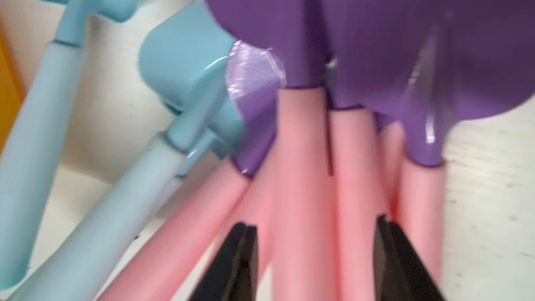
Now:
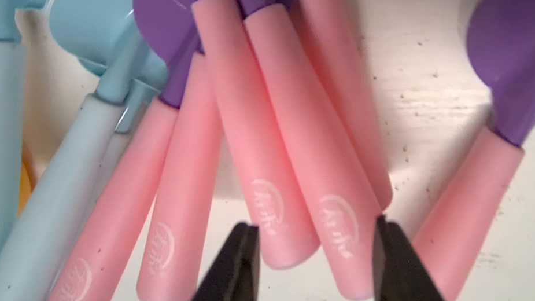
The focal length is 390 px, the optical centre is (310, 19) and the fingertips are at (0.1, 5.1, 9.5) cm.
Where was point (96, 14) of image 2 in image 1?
[184, 54]
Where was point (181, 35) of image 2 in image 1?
[268, 101]
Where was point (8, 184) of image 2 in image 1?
[39, 198]
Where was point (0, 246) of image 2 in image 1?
[24, 266]
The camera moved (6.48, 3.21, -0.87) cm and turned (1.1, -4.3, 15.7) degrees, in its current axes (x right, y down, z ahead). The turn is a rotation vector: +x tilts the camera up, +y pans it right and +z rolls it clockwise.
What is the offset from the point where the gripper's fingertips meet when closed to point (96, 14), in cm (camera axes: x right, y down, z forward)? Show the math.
Same point in image 1: (184, 54)
Lens distortion: small
Corrected for the turn = (184, 54) rotated by (-1.1, 4.3, -15.7) degrees = (230, 89)
Shift in x = 230 - 96 = 134 px
Pixels from centre = 230 - 310 = -80 px
Depth = (focal length * move right - pixels from centre * move ahead) / shift = (390 * 6.48 - (-80) * (-0.87)) / 134 = (2527.2 - 69.6) / 134 = 2457.6 / 134 = 18.3 cm
Right of the camera = (x - centre x) * depth / focal length = (96 - 310) * 18.3 / 390 = -10.0 cm
Down from the camera = (y - centre y) * depth / focal length = (14 - 19) * 18.3 / 390 = -0.2 cm
Offset = (right, down, depth) - fingertips = (-10.0, -0.2, 18.3) - (0.1, 5.1, 9.5) = (-10.1, -5.3, 8.8) cm
Between the fingers? no
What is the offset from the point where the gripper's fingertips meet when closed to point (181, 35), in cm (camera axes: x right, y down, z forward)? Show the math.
Same point in image 1: (268, 101)
Lens distortion: small
Corrected for the turn = (268, 101) rotated by (-1.1, 4.3, -15.7) degrees = (322, 113)
Shift in x = 322 - 181 = 141 px
Pixels from centre = 322 - 310 = 12 px
Depth = (focal length * move right - pixels from centre * move ahead) / shift = (390 * 6.48 - 12 * (-0.87)) / 141 = (2527.2 - (-10.44)) / 141 = 2537.64 / 141 = 18.0 cm
Right of the camera = (x - centre x) * depth / focal length = (181 - 310) * 18.0 / 390 = -6.0 cm
Down from the camera = (y - centre y) * depth / focal length = (35 - 19) * 18.0 / 390 = 0.7 cm
Offset = (right, down, depth) - fingertips = (-6.0, 0.7, 18.0) - (0.1, 5.1, 9.5) = (-6.1, -4.4, 8.5) cm
Between the fingers? no
